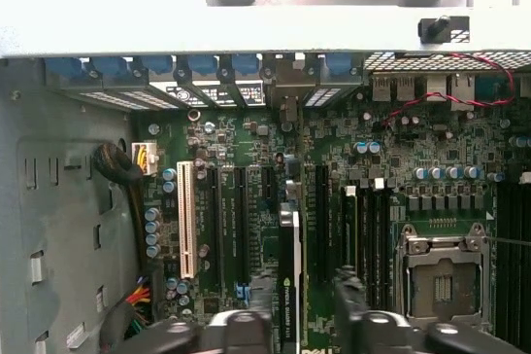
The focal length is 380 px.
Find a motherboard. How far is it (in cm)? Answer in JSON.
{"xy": [260, 159], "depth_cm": 29.2}
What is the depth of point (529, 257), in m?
0.301
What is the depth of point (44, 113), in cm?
18.0
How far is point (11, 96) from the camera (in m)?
0.158
